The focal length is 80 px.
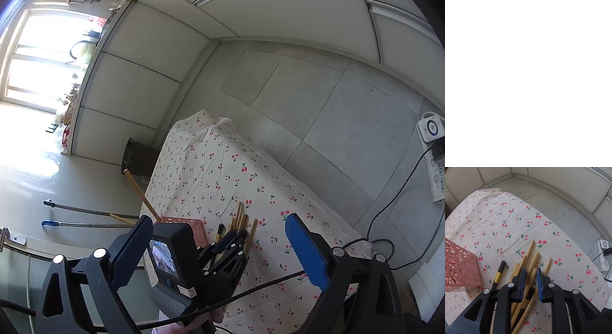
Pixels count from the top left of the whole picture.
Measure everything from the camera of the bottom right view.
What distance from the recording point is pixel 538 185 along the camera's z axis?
0.616 m

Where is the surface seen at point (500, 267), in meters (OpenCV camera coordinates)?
(-0.048, 0.029, 0.129)

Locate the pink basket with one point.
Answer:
(454, 265)

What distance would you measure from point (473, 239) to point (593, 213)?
2.120 ft

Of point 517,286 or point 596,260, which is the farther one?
point 596,260

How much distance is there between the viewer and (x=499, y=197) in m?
0.201

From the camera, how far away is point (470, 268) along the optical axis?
110 mm

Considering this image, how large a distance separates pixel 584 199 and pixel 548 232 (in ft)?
1.614

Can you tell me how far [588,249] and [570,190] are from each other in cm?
42.9

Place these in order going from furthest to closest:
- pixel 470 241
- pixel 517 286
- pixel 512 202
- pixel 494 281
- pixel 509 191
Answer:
pixel 509 191, pixel 512 202, pixel 470 241, pixel 494 281, pixel 517 286

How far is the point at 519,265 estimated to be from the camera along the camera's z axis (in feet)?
0.428

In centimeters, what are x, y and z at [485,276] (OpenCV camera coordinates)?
(-8.2, 5.0, 13.1)

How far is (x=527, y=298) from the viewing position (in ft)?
0.366

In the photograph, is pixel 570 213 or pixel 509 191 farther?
pixel 509 191

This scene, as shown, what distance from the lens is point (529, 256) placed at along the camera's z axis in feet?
0.446

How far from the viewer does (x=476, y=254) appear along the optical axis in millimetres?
147

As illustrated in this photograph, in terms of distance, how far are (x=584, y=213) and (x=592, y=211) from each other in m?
0.098

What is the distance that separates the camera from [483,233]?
16.0 cm
